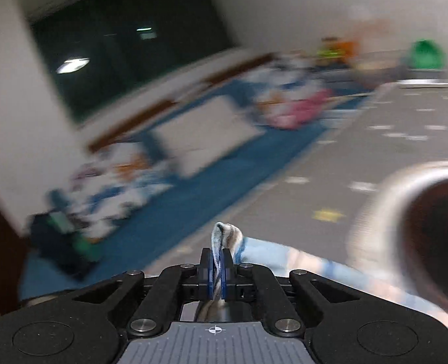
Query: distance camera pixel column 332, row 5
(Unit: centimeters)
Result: 153 centimetres.
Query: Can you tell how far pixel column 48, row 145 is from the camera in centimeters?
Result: 141 centimetres.
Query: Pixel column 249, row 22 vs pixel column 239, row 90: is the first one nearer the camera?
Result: No.
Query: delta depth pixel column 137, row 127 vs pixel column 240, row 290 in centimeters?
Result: 166 centimetres.
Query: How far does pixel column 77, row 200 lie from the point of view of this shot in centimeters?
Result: 131 centimetres.
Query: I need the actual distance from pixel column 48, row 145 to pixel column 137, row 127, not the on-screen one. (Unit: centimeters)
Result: 69 centimetres.
